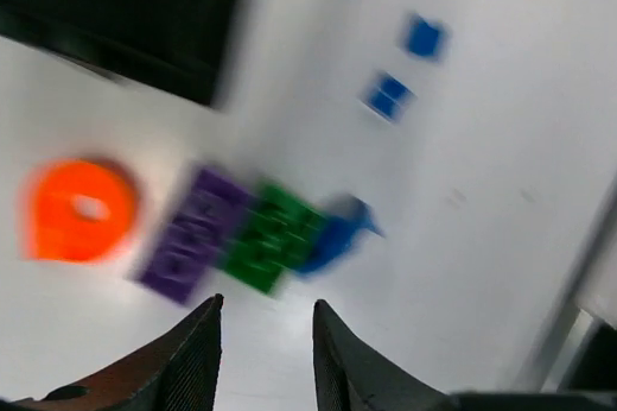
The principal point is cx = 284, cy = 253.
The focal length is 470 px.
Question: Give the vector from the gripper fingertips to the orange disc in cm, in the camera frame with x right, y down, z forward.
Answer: (-8.6, -4.1, 6.4)

